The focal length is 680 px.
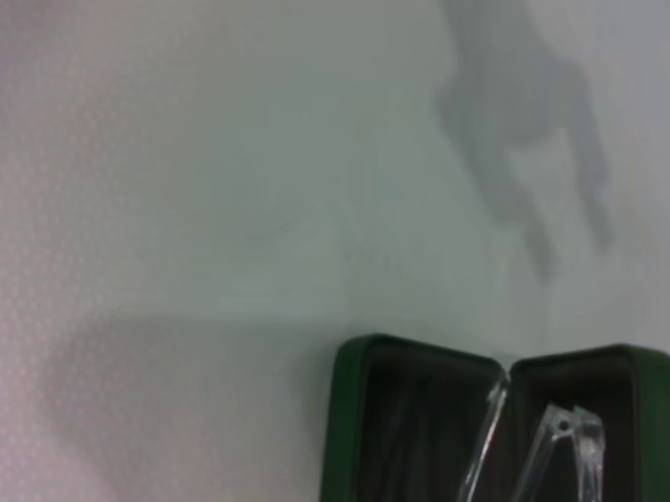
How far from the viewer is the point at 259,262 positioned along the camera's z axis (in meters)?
0.198

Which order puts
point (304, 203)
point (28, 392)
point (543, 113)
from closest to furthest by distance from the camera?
1. point (28, 392)
2. point (304, 203)
3. point (543, 113)

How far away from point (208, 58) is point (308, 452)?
117 millimetres

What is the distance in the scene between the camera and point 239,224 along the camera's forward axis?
7.75 inches

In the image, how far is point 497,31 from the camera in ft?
0.931

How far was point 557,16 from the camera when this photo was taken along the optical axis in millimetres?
312

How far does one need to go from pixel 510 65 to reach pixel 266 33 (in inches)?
4.69

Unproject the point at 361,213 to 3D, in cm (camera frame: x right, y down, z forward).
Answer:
(0.9, -1.2, 22.5)

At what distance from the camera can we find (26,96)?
0.167 m

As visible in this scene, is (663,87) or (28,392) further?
(663,87)

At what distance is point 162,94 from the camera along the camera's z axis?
0.620 ft

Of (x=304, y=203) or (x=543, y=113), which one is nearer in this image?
(x=304, y=203)

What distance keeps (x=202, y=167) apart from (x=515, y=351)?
0.458 feet

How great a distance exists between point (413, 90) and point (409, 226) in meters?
0.051

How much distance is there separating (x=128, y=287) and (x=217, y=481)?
56 millimetres

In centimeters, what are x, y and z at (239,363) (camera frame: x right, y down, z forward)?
(-2.6, 3.1, 19.0)

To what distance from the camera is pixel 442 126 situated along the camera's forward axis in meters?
0.255

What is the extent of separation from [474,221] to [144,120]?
0.128 metres

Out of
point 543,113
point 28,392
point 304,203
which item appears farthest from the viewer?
point 543,113

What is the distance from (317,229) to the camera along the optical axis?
0.699 feet

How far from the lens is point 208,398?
18.3cm

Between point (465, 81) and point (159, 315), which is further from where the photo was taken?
point (465, 81)

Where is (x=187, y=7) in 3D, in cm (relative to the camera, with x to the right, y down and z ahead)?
(-4.2, -6.9, 19.7)
